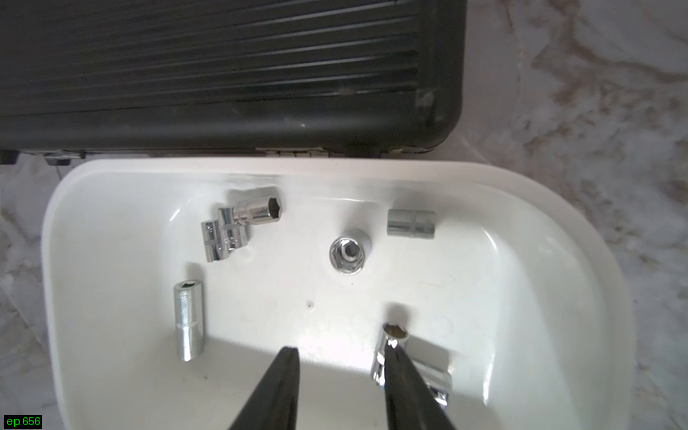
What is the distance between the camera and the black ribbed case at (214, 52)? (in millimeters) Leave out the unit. 105
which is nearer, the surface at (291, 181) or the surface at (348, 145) surface at (348, 145)
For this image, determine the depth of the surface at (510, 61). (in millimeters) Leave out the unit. 131
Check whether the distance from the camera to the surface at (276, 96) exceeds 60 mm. Yes.
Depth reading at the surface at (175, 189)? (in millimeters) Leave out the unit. 170
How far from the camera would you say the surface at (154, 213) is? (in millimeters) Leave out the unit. 174
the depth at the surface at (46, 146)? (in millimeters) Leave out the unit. 142
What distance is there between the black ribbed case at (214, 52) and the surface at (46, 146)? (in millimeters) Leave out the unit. 118
